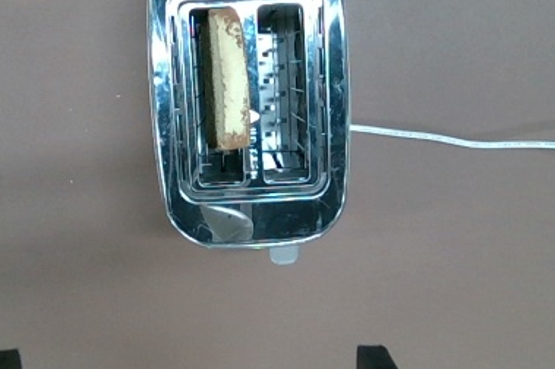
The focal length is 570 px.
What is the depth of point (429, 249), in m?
0.642
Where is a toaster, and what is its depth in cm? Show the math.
Pixel: (271, 192)
Edge pixels: (151, 99), (347, 94)
Size in pixels = sqrt((347 - 151)^2 + (99 - 94)^2) = 196 px
Actual size ≈ 15.2 cm
Depth = focal length * actual size / size in pixels = 570 * 15.2 / 196 = 44.2 cm
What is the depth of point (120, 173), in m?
0.632
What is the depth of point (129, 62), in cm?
61.4
